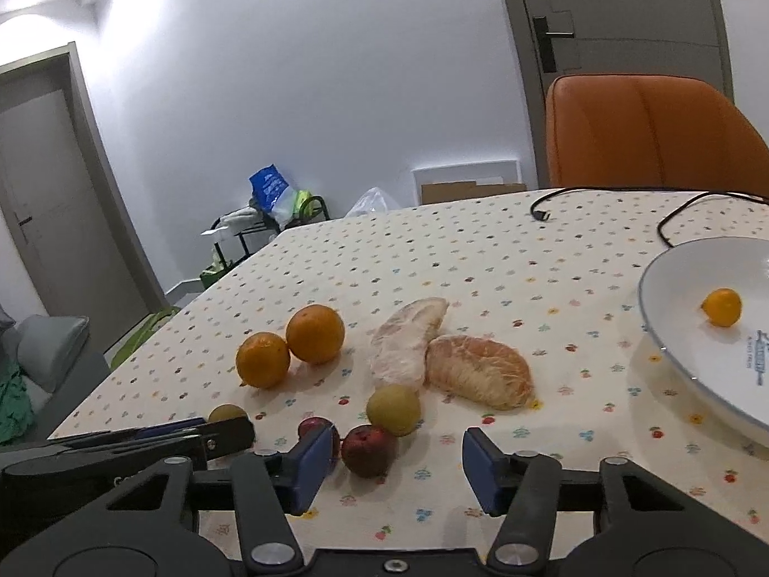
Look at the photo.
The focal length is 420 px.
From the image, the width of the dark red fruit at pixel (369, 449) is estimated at 2.6 cm.
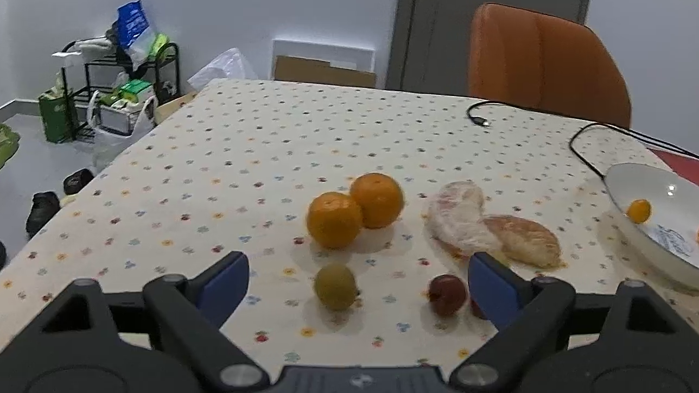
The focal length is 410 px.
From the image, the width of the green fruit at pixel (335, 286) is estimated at 2.5 cm.
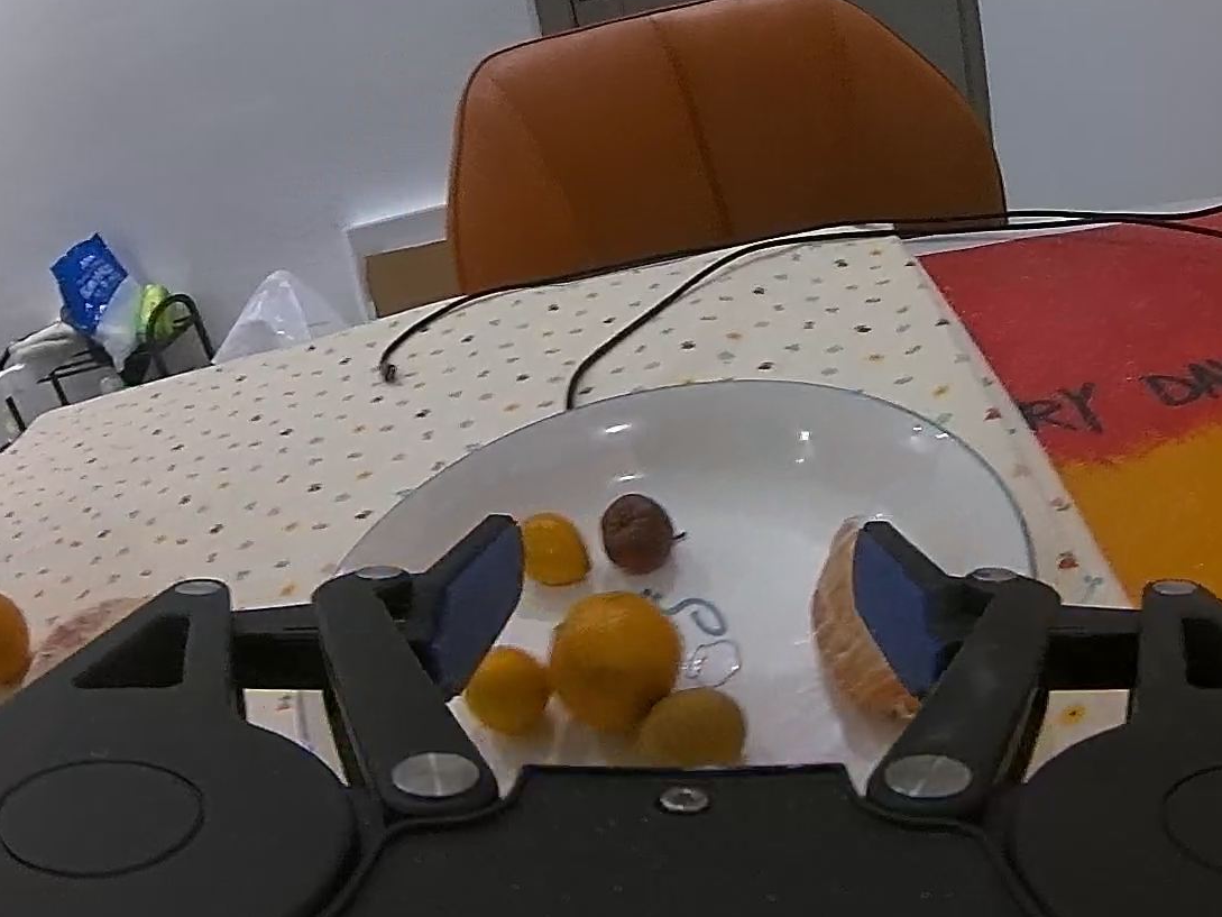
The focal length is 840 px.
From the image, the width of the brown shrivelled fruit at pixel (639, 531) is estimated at 2.7 cm.
